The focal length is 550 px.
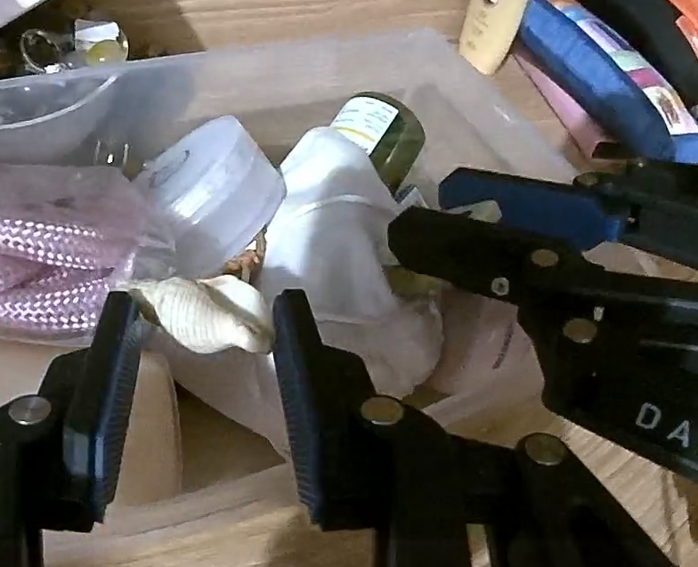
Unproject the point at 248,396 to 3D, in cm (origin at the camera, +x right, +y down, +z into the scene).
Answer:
(-3.0, 3.6, 17.1)

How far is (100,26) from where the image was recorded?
21.2cm

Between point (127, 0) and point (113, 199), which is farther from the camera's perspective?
point (127, 0)

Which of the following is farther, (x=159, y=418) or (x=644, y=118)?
(x=644, y=118)

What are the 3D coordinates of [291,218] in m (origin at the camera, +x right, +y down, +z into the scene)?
(-0.019, -0.021, 0.176)

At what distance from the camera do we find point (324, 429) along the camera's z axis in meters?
0.086

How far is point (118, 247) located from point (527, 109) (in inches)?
12.98

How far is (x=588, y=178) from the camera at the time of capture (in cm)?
16.4

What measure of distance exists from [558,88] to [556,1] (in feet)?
0.210

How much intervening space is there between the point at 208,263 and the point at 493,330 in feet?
0.310

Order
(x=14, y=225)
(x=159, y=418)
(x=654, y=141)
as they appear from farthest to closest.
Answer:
(x=654, y=141)
(x=159, y=418)
(x=14, y=225)

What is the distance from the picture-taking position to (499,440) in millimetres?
213

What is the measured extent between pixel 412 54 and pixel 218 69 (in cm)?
9.7

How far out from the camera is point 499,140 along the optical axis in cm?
22.1

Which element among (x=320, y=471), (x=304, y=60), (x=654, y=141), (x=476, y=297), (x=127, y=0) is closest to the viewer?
(x=320, y=471)

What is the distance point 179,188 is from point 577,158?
0.284 metres

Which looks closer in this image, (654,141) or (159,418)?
(159,418)

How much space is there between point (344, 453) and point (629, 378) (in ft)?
0.170

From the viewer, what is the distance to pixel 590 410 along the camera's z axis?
0.092 metres

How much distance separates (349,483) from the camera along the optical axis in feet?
0.260

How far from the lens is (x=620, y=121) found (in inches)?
12.18

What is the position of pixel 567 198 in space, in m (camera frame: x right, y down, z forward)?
(0.066, -0.021, 0.152)

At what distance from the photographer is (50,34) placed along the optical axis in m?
0.193
